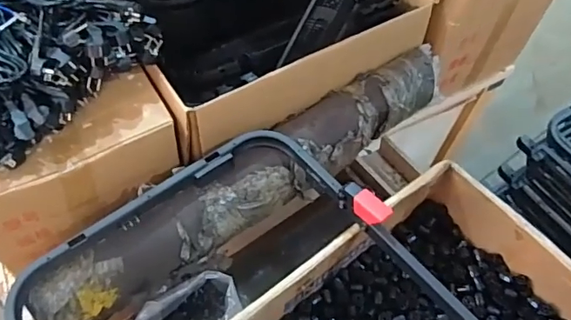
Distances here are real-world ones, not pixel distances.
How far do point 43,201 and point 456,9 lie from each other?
31.50 inches

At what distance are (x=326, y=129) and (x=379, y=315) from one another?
0.328 m

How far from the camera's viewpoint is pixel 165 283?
805 millimetres

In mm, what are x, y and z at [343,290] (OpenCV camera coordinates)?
(97, 222, 854)

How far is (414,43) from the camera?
1004 mm

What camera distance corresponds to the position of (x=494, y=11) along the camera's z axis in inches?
40.00

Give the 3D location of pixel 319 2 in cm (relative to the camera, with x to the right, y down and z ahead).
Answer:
(5.7, -26.4, 83.7)

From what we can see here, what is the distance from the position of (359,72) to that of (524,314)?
509 mm

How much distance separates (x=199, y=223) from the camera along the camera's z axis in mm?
774

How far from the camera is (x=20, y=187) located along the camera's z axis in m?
0.710

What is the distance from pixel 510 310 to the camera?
2.811ft

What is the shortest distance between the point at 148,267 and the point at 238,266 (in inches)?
13.00

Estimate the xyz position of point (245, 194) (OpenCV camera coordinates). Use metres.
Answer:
(-0.065, 0.055, 0.799)

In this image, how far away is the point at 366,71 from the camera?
3.197 feet

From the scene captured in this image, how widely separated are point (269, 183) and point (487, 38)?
0.613 meters

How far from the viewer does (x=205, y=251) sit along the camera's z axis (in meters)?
0.783

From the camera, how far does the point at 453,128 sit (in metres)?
1.423

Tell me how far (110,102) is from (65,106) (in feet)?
0.282

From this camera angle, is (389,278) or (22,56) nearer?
(22,56)

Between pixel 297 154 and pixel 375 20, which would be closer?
pixel 297 154
